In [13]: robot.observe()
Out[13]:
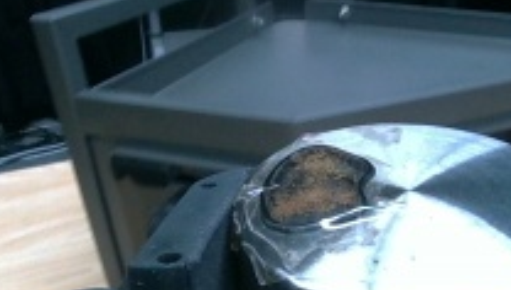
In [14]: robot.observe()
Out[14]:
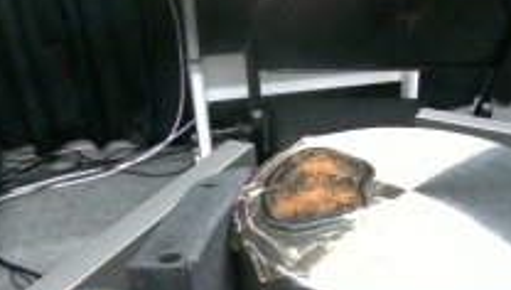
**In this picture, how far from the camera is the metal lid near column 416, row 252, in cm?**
7.0

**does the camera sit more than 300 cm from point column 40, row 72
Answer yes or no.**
no

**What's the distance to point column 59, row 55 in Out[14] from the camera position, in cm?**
202.0

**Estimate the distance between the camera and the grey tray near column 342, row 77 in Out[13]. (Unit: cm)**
29.9

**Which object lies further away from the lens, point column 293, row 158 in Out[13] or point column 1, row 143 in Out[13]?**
point column 1, row 143 in Out[13]

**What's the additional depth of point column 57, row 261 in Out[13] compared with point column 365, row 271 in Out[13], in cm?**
27.4

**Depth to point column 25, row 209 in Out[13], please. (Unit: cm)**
39.9

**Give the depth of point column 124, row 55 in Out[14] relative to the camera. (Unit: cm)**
204.0

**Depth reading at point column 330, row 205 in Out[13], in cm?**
8.3

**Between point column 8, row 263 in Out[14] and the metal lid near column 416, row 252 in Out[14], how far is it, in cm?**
166.4

